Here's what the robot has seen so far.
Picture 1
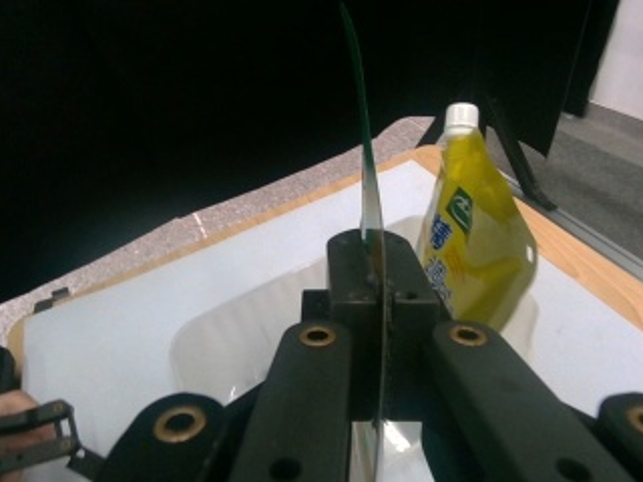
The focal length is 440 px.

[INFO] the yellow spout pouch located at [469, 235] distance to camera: 24.7 centimeters.
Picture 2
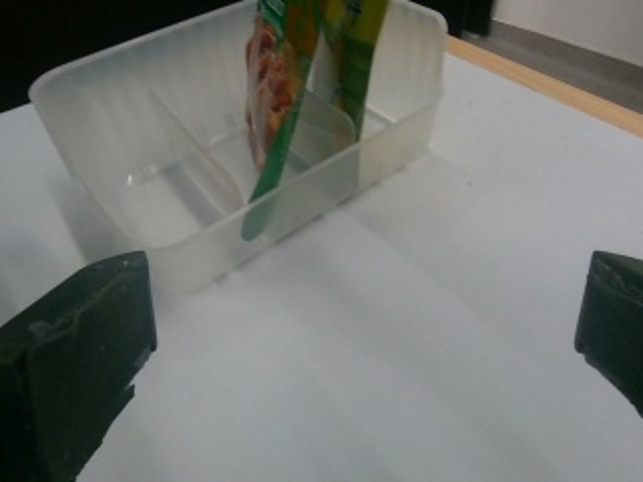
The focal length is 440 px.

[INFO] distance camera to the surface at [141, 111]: 31.1 centimeters.
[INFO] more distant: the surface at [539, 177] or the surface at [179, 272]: The surface at [539, 177].
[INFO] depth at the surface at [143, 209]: 31.4 centimeters.
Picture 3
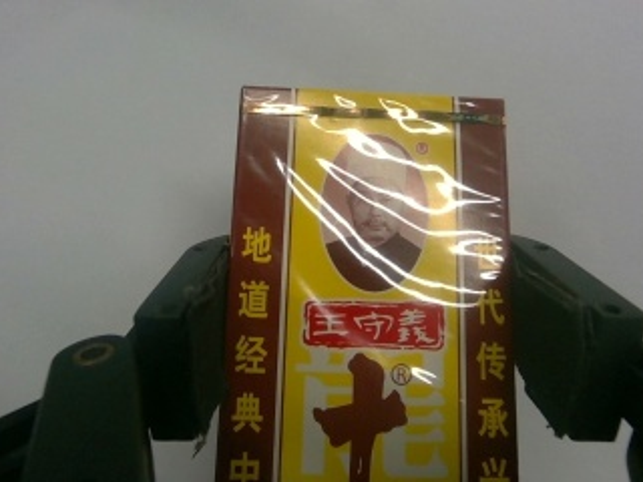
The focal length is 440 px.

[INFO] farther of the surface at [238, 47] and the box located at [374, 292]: The surface at [238, 47].
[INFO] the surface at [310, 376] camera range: 8.2 centimeters.
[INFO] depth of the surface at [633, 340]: 6.5 centimeters.
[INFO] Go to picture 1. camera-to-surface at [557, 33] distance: 113.4 centimeters.
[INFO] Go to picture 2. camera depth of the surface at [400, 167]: 31.5 centimeters.
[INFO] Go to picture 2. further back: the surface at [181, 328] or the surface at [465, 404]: The surface at [181, 328].
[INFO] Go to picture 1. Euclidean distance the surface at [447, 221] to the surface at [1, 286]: 139.7 centimeters.
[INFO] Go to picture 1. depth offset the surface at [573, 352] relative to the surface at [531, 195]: -108.4 centimeters.
